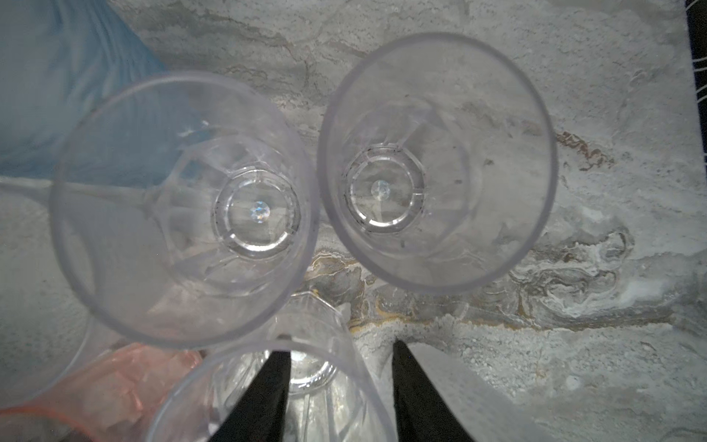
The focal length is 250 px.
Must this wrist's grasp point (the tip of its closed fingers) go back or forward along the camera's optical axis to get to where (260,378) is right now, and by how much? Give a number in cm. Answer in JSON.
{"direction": "back", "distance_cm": 2.5}

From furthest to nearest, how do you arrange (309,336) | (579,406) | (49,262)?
(579,406)
(49,262)
(309,336)

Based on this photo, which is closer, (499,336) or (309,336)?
(309,336)

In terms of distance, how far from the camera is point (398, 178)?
0.175 m

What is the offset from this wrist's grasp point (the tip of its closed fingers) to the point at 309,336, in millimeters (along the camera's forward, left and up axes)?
(43, 19, -12)

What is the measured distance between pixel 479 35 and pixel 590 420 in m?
0.276

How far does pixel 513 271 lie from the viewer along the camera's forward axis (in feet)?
0.590

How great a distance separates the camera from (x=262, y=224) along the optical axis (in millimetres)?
162

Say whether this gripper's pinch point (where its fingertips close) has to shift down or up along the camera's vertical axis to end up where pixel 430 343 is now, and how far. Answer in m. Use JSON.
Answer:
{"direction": "down", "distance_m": 0.033}

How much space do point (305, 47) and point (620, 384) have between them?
325mm

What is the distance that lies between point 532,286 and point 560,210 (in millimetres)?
57

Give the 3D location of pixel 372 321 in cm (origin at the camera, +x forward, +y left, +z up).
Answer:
(17.1, -2.0, -6.7)

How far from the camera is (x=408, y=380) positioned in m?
0.077

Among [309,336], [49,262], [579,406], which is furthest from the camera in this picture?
[579,406]

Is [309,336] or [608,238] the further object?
[608,238]

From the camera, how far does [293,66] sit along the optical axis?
17.2 centimetres

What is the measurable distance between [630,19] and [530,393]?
0.274 metres

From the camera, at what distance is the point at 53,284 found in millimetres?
158

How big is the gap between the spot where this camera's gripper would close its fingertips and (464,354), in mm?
124

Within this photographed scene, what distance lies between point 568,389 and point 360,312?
16.4 cm

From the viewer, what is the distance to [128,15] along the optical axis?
6.48 inches

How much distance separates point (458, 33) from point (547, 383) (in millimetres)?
247

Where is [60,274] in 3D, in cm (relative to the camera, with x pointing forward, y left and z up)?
(15.8, 18.1, -3.5)

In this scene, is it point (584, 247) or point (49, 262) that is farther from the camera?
point (584, 247)

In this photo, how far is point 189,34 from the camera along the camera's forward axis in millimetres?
167

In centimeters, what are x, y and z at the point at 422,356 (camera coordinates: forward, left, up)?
(17.1, -5.4, -9.0)

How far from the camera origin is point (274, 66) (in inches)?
6.73
